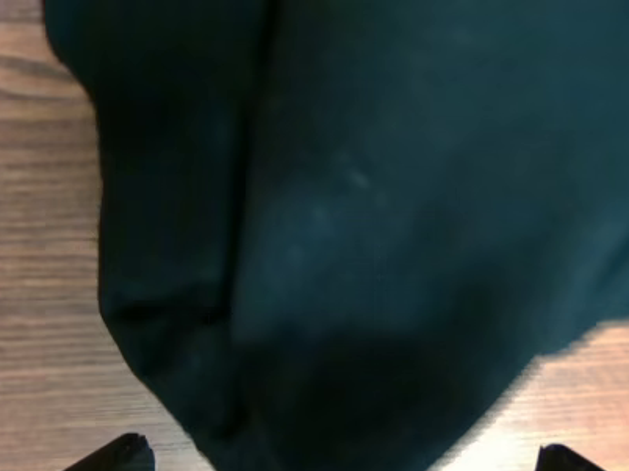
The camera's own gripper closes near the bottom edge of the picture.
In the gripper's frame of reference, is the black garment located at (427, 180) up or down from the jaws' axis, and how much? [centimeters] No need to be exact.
up 4 cm
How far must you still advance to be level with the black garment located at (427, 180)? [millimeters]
approx. 41 mm
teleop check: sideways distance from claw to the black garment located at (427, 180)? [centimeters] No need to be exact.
right 2 cm
